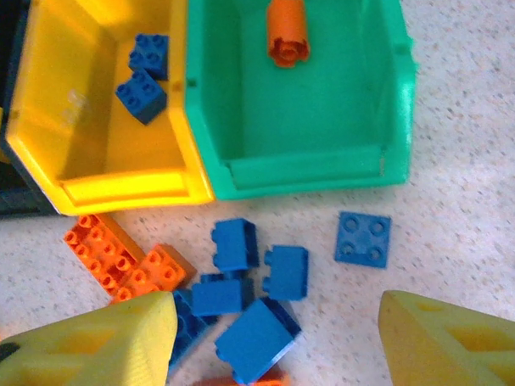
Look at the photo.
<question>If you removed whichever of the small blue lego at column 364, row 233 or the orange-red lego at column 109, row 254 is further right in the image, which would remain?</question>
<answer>the orange-red lego</answer>
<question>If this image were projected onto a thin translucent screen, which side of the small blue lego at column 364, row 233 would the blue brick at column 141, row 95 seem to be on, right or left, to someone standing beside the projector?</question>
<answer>left</answer>
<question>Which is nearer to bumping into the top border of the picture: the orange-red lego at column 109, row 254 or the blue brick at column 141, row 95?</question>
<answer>the blue brick</answer>
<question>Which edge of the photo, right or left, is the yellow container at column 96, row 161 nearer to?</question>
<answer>left</answer>
